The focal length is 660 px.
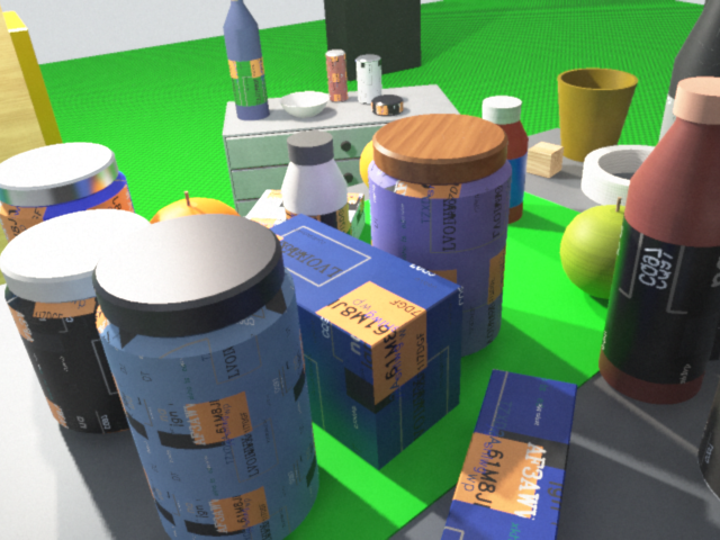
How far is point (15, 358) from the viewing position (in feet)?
1.44

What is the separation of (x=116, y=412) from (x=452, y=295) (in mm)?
190

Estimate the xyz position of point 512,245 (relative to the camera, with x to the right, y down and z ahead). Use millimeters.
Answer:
(122, -19, 523)

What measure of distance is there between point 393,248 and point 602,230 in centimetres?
14.7

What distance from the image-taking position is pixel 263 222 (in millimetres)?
522

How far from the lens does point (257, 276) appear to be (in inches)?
9.47

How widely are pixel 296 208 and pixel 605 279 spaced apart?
0.681ft

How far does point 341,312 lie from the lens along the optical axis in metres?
0.32

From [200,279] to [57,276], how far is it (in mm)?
116

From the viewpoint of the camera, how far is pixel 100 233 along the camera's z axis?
353 millimetres

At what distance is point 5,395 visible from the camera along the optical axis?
0.41 meters

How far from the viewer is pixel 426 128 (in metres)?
0.38

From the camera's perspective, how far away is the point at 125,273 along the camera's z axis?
0.25m

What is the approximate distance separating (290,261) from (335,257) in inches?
0.97

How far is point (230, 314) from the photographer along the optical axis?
0.772ft

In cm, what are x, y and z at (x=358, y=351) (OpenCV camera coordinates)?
(-0.1, 3.7, 30.4)

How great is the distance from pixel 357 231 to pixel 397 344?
0.24 meters

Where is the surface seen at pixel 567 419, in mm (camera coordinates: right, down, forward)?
(98, 70, 308)
